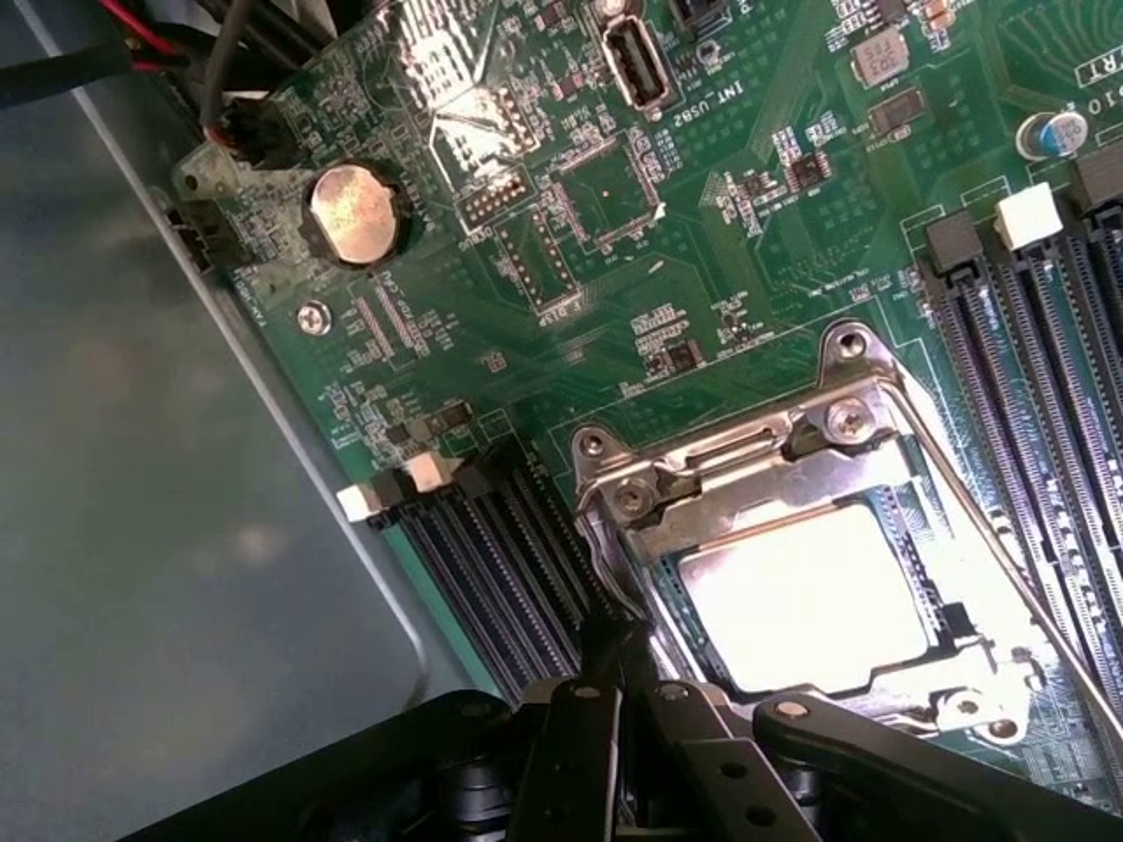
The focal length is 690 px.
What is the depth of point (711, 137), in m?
0.125
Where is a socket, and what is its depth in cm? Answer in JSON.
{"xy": [862, 432], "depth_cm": 13.1}
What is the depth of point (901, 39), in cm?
11.2
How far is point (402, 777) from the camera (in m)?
0.086
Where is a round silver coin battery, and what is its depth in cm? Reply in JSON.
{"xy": [355, 213], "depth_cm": 14.3}
